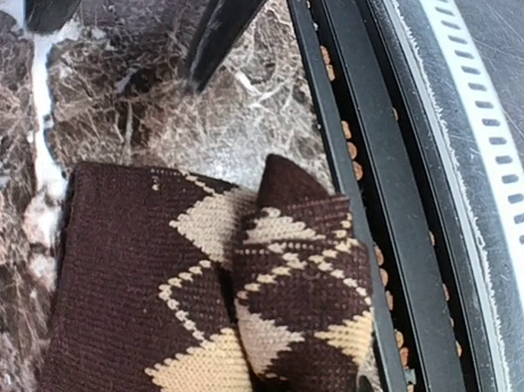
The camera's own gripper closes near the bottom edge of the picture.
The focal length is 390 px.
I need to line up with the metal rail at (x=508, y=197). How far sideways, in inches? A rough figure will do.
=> Maybe 4 in to the right.
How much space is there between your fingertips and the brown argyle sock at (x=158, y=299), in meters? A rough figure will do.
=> 0.05 m away.
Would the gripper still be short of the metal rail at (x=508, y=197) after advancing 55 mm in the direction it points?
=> yes
